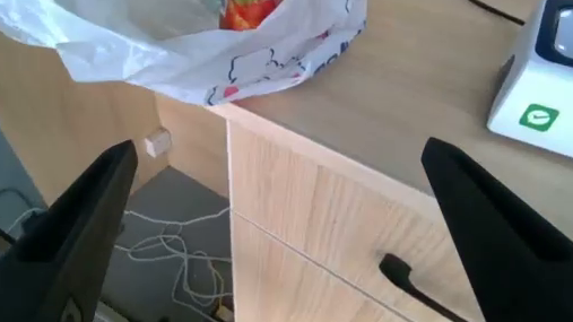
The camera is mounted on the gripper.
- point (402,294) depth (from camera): 23.6 cm.
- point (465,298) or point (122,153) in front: Point (122,153).
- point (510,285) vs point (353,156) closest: Point (510,285).
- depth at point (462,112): 22.2 cm.
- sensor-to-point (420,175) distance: 18.9 cm.
